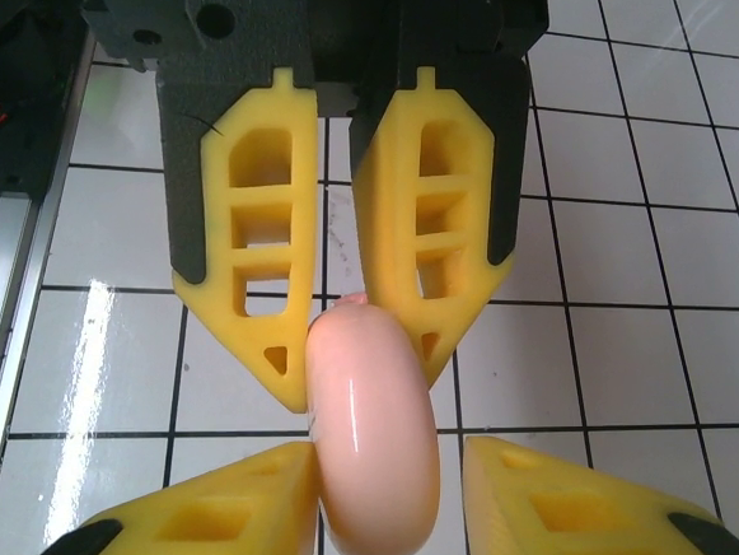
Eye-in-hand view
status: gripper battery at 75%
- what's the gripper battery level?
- 75%
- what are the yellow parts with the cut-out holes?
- they're the fingers of robot grippers.
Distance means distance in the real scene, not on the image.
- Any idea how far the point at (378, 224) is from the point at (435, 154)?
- 0.7 inches.
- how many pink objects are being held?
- just one
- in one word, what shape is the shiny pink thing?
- oval
